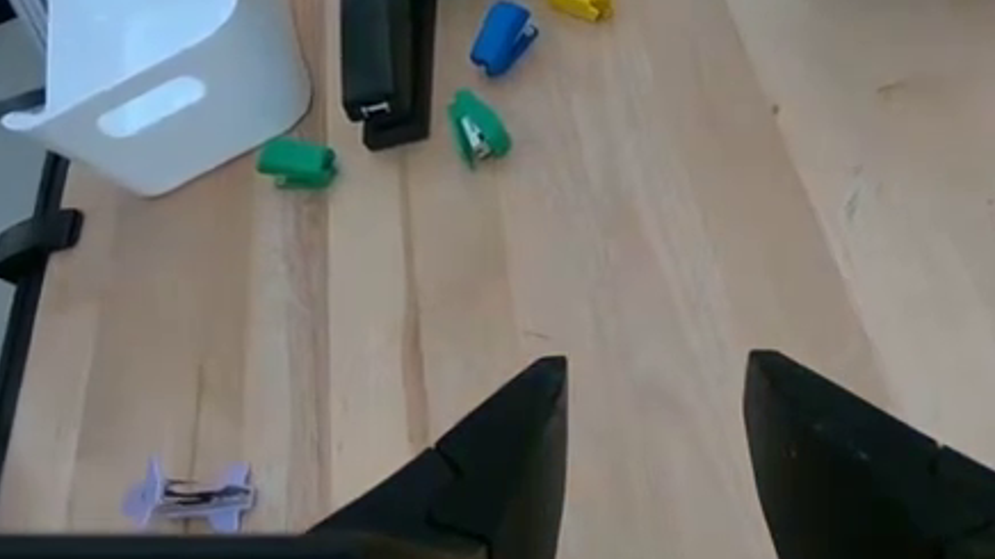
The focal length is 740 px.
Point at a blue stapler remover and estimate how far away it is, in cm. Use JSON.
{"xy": [505, 33], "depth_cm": 39.4}
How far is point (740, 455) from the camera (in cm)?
28.2
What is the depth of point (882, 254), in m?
0.305
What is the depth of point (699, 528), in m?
0.274
